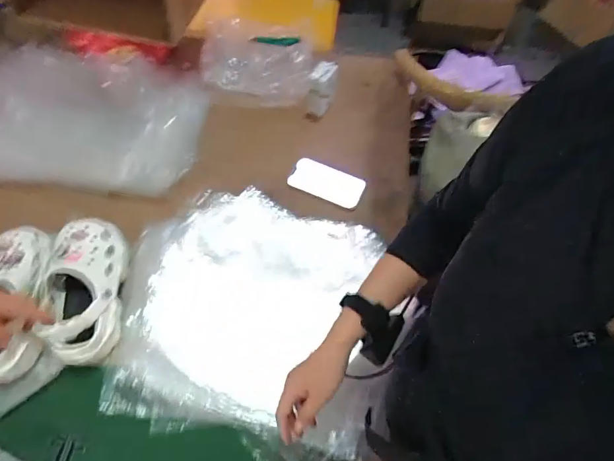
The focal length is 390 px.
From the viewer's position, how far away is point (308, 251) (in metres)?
0.736

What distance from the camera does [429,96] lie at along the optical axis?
1024 mm

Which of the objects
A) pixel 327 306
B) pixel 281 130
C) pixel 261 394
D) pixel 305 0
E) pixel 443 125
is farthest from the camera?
pixel 305 0

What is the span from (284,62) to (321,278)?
0.612m

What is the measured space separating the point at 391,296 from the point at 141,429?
1.710 ft

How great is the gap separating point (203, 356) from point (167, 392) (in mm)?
74

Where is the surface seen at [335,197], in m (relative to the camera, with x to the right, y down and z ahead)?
(0.060, -0.070, 0.835)

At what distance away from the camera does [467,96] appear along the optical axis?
101.5 centimetres

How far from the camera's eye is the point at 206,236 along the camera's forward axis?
2.334 ft

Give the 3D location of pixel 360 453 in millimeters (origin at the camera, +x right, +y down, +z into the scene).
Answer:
(79, 328, 574)

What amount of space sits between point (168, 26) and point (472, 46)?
150.0 cm

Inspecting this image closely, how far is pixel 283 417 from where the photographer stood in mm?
476

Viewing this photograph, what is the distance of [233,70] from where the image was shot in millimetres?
971

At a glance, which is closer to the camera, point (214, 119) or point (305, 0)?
point (214, 119)

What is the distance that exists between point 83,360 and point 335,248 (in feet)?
1.518

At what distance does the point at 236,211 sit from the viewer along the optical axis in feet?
2.444

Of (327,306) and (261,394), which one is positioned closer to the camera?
(261,394)

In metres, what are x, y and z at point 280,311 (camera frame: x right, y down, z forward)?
(-0.044, 0.138, 0.663)

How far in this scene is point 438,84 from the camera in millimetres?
985

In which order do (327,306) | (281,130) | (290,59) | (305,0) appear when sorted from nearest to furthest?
(327,306) → (281,130) → (290,59) → (305,0)

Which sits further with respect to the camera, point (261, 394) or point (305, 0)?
point (305, 0)

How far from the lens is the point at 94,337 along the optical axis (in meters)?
0.617

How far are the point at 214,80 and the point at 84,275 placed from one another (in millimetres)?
554
